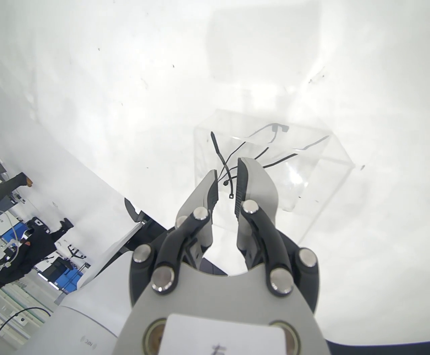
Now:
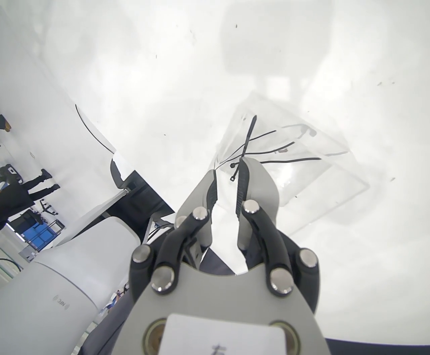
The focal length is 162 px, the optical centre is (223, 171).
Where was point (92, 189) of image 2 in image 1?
[114, 227]
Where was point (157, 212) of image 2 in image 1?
hidden
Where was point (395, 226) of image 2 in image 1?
[391, 213]
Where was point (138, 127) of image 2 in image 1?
[126, 164]
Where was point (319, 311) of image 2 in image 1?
[352, 318]
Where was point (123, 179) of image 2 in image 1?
[137, 212]
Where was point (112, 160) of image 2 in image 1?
[124, 198]
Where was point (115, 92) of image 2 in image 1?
[100, 139]
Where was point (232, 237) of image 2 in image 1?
[237, 253]
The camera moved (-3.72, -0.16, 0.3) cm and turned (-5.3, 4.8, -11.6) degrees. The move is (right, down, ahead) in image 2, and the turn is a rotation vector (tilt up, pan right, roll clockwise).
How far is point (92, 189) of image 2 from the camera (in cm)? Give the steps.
In image 1: (114, 227)
Lens distortion: too large to triangulate
Depth by eye ~ 210.7 cm
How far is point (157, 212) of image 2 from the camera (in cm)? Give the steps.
In image 1: hidden, so can't triangulate
Depth by eye ~ 98.7 cm
